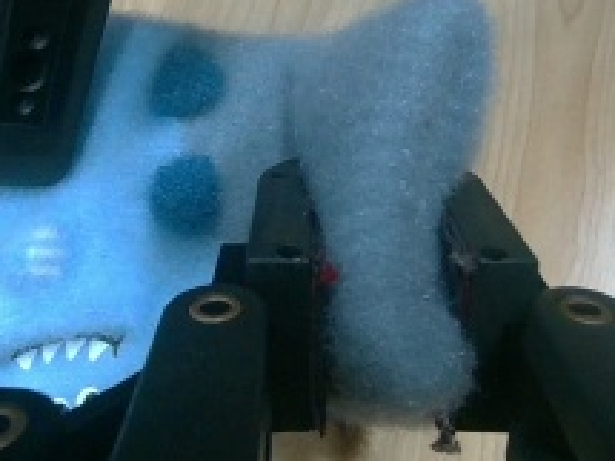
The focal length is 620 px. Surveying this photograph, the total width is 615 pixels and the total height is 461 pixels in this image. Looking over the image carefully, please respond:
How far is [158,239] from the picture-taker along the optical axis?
0.107 m

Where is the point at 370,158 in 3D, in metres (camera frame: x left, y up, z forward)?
(-0.009, 0.010, 0.085)

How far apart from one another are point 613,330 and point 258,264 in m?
0.040

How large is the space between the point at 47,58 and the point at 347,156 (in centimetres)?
5.0

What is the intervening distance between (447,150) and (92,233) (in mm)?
66

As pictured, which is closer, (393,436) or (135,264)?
(135,264)

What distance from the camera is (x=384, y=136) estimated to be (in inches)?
3.34

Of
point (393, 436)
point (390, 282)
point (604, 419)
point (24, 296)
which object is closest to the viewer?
point (604, 419)

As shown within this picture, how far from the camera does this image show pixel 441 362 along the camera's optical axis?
0.245 ft

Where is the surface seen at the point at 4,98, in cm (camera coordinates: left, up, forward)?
(4.7, 2.0, 9.5)

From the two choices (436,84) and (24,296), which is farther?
(24,296)

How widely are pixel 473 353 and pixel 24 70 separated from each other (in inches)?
3.05

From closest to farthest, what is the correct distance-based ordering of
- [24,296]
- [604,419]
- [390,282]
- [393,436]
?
[604,419], [390,282], [24,296], [393,436]

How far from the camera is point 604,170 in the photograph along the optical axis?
22.3cm

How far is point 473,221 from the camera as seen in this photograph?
0.082m

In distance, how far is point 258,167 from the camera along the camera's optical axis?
3.90 inches

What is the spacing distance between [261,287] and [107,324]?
52 millimetres

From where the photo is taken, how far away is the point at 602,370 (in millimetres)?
62

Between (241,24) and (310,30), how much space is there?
0.113 ft

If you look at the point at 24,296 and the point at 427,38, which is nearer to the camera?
the point at 427,38

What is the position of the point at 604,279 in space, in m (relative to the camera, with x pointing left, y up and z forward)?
(-0.100, -0.016, 0.210)

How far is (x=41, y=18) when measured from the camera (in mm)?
90

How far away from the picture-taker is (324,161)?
0.295 ft
